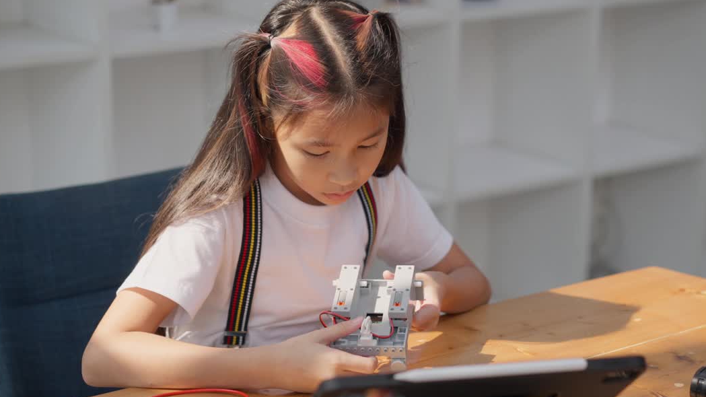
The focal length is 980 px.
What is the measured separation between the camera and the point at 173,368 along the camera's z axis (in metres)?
1.21

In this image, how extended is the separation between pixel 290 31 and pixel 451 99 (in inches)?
48.3

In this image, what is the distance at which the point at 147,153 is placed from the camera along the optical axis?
256 centimetres

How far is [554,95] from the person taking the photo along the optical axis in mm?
2876

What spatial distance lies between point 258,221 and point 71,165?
0.94 m

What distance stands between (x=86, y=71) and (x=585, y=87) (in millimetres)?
1402

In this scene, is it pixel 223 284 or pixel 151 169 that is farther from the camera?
pixel 151 169

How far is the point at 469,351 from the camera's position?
1352mm

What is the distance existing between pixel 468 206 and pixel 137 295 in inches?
76.3

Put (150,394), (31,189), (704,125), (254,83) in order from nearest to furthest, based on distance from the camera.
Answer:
(150,394)
(254,83)
(31,189)
(704,125)

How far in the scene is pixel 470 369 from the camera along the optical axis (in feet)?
2.94

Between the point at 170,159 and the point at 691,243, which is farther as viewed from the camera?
the point at 691,243

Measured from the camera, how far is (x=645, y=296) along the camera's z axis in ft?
5.17

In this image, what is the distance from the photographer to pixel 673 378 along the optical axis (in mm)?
1265

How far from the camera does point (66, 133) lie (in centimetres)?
225

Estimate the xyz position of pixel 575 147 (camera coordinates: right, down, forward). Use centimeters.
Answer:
(64, -15, 283)

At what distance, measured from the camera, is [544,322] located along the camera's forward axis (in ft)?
4.81

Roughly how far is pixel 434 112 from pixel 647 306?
3.81 feet

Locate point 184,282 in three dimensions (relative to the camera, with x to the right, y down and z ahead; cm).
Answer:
(-23, 11, 132)

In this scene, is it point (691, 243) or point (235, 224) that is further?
point (691, 243)

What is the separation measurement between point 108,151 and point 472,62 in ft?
4.35

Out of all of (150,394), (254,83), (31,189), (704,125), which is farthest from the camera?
(704,125)

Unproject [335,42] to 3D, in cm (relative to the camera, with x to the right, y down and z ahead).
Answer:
(-2, -22, 136)
